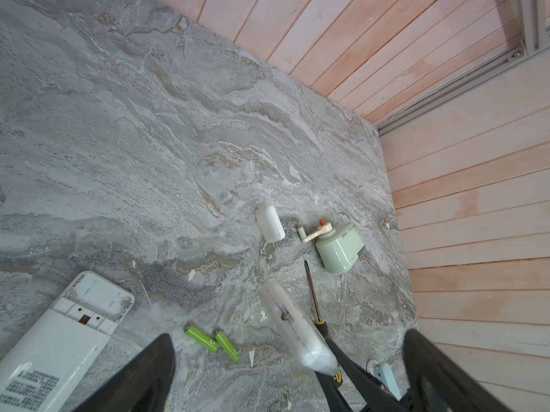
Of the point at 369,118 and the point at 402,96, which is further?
the point at 369,118

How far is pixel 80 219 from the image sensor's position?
0.238 meters

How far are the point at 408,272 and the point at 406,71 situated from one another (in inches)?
20.15

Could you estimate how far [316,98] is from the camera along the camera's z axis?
0.560 m

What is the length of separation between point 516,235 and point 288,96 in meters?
0.627

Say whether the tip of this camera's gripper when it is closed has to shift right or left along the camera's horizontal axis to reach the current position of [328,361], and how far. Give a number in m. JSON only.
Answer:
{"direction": "right", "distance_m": 0.031}

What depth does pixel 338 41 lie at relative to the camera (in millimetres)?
485

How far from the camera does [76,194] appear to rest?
24.1 centimetres

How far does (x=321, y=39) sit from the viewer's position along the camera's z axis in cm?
47.6

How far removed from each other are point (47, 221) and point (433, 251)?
816 mm

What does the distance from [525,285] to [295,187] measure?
1.958 feet

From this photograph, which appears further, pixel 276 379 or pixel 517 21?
pixel 517 21

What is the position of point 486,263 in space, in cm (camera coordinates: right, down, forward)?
(55.1, 14.0, 56.7)

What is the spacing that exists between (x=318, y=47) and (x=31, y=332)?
1.897ft

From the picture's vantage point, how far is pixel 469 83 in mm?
605

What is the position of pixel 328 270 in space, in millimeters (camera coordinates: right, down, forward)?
(98, 110, 415)

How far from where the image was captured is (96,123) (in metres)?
0.267

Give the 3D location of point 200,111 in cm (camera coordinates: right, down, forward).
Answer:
(-10.9, -13.1, 35.3)

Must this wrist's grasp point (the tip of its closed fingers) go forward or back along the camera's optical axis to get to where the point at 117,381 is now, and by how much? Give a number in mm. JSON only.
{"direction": "back", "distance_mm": 22}

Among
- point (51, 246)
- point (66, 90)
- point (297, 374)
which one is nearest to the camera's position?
point (51, 246)

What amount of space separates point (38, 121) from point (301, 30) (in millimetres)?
425

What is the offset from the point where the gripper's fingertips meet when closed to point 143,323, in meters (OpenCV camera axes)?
(-0.141, 0.062, 0.154)

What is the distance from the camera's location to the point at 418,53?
1.767ft

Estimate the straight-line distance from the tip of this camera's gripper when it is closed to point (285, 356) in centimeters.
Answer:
28.9

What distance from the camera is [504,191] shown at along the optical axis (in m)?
0.552

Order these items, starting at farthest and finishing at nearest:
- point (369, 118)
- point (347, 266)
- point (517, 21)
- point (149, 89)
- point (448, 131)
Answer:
point (369, 118)
point (448, 131)
point (517, 21)
point (347, 266)
point (149, 89)

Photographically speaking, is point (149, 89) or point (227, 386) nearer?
point (227, 386)
